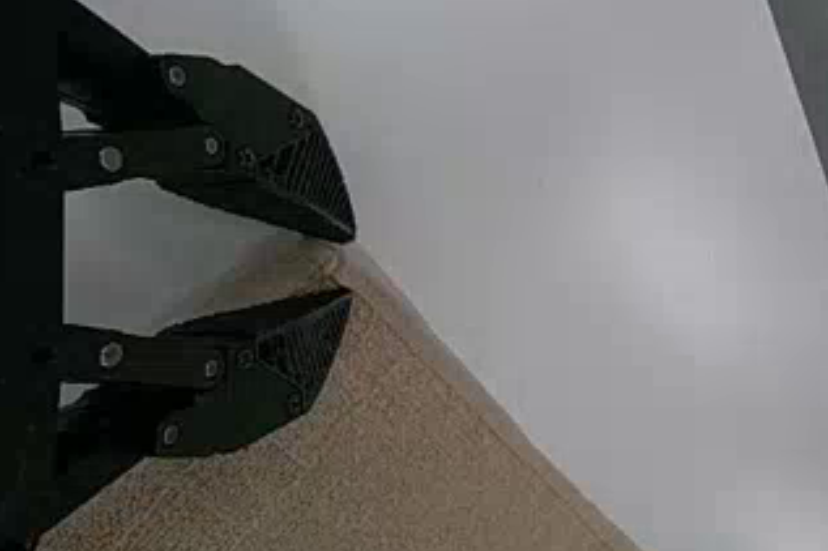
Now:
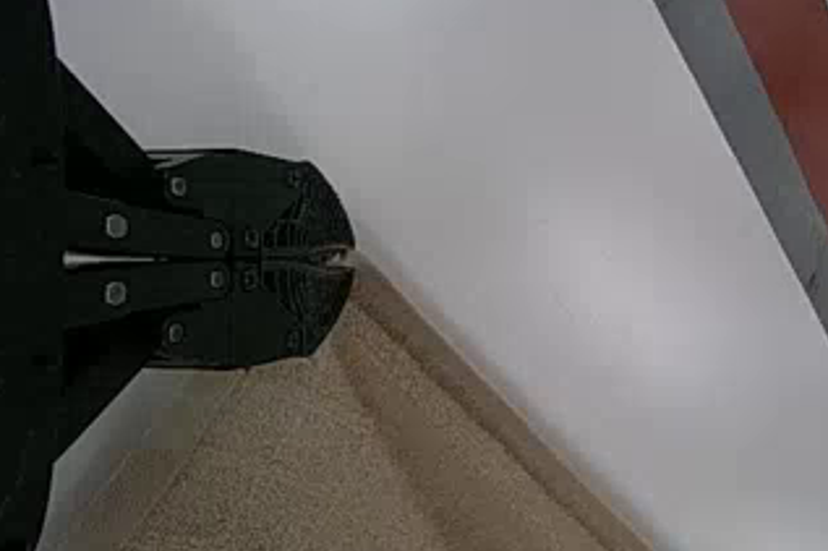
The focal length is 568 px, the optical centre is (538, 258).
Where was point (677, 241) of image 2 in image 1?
[715, 222]
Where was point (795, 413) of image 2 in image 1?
[822, 432]
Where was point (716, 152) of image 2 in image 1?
[788, 118]
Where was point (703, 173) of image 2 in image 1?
[765, 142]
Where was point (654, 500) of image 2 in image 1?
[630, 515]
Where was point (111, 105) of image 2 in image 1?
out of view
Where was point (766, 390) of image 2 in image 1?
[792, 404]
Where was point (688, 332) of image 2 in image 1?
[708, 331]
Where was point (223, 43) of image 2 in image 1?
out of view
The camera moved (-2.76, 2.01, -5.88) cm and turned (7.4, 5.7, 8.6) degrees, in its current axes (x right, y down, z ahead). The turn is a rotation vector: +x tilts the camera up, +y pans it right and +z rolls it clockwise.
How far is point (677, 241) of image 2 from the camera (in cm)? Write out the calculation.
Match in image 1: (715, 222)
Lens distortion: small
With the camera's turn undone = (715, 222) rotated by (-7.4, -5.7, -8.6) degrees = (653, 274)
Disparity in y = 274 - 241 = 33 px
Pixels from centre = 274 - 258 = 16 px
Depth = (focal length * move down - pixels from centre * move ahead) / disparity = (568 * 2.01 - 16 * (-5.88)) / 33 = (1141.68 - (-94.08)) / 33 = 1235.76 / 33 = 37.4 cm
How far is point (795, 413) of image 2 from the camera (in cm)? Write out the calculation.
Match in image 1: (822, 432)
Lens distortion: small
With the camera's turn undone = (822, 432) rotated by (-7.4, -5.7, -8.6) degrees = (793, 464)
Disparity in y = 464 - 413 = 51 px
Pixels from centre = 464 - 258 = 206 px
Depth = (focal length * move down - pixels from centre * move ahead) / disparity = (568 * 2.01 - 206 * (-5.88)) / 51 = (1141.68 - (-1211.28)) / 51 = 2352.96 / 51 = 46.1 cm
